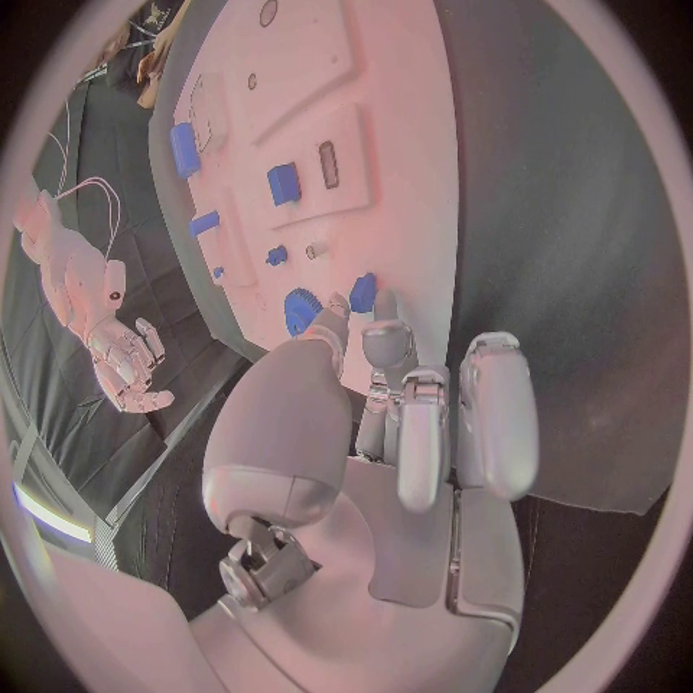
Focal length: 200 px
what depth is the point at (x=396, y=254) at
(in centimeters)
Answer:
12.4cm
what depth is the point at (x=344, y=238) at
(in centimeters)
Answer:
14.0cm
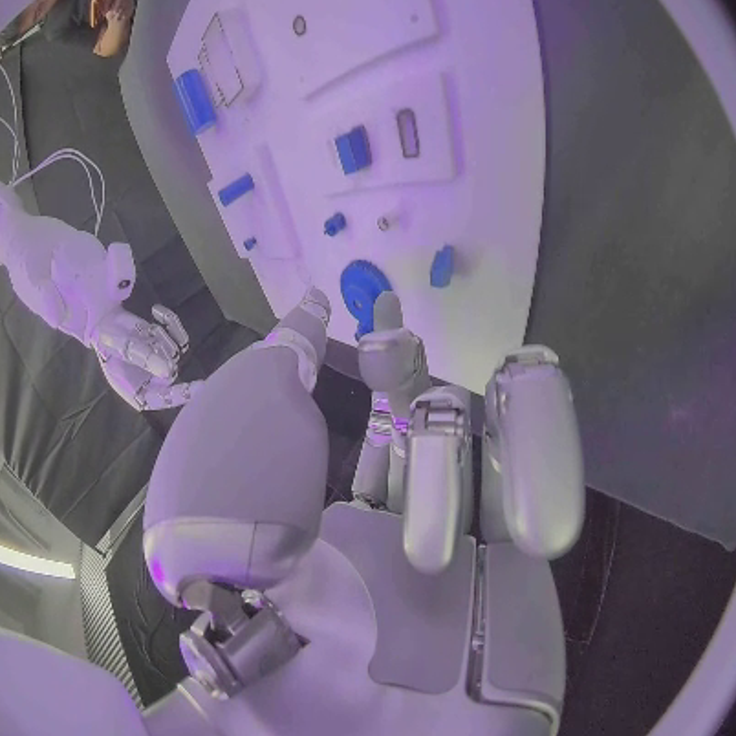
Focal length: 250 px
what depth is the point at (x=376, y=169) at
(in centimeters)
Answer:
15.2cm
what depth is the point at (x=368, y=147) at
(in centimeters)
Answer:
14.3cm
